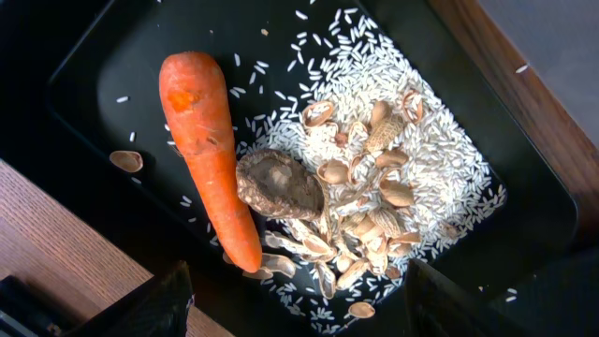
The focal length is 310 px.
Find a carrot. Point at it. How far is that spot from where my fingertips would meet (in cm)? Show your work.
Where the fingertips would meet: pixel (297, 276), depth ≈ 9.5 cm
Carrot: pixel (192, 80), depth ≈ 14.3 cm
Ahead = object depth − fingertip depth = 14.3 − 9.5 = 4.8 cm
Right of the fingertips ≈ -5.0 cm
Down from the fingertips ≈ -7.6 cm
Distance = √(ahead² + right² + down²) = √(4.8² + (-5.0)² + (-7.6)²) = 10.3 cm
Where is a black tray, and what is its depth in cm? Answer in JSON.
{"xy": [520, 238], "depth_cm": 17.9}
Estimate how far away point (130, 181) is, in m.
0.19
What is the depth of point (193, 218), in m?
0.20
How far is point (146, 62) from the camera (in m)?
0.17
